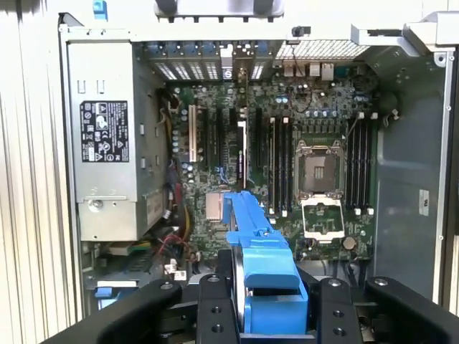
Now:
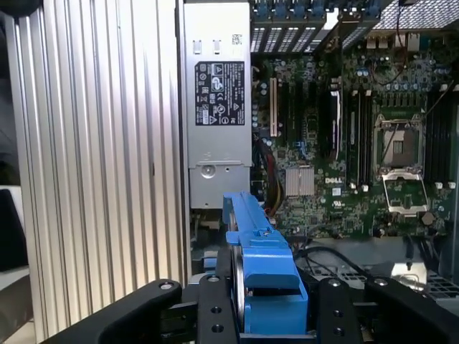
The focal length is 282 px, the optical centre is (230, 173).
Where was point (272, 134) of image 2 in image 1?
[191, 159]
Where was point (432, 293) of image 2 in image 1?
hidden
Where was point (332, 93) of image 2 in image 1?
[239, 123]
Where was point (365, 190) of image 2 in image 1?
[284, 215]
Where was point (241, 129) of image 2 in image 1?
[125, 166]
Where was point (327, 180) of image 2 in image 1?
hidden
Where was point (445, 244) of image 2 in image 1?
[368, 267]
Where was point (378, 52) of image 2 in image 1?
[298, 79]
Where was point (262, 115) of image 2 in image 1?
[184, 140]
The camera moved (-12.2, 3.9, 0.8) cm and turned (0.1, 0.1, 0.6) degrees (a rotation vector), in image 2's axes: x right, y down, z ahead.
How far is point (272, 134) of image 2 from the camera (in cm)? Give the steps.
In image 1: (191, 159)
Lens distortion: small
Corrected for the turn = (191, 159) rotated by (-0.1, -0.1, -0.6) degrees = (190, 160)
Parallax in x = 190 - 272 = -82 px
Pixels from centre = 190 - 230 = -40 px
Depth = (focal length * move right - pixels from centre * move ahead) / parallax = (282 * (-12.2) - (-40) * 0.8) / (-82) = (-3440.4 - (-32)) / (-82) = -3408.4 / (-82) = 41.6 cm
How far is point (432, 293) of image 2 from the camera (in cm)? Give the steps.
In image 1: hidden, so can't triangulate
Depth: about 38.9 cm
